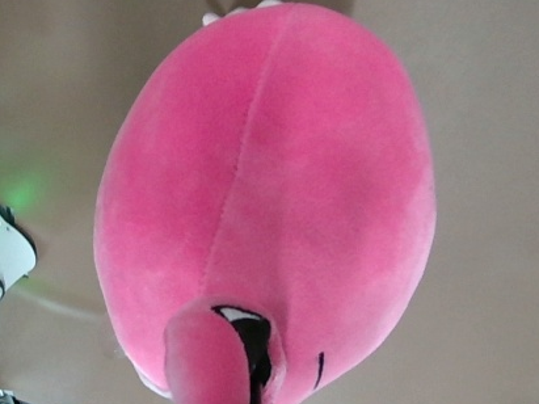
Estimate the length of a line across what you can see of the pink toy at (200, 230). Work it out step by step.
Actual span ≈ 12.7 cm
Edge pixels: (107, 159), (367, 357)
Span in pixels = √((367 - 107)² + (357 - 159)²) = 327 px
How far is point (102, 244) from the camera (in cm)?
19.3
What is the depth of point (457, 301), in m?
0.762
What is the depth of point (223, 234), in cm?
17.6
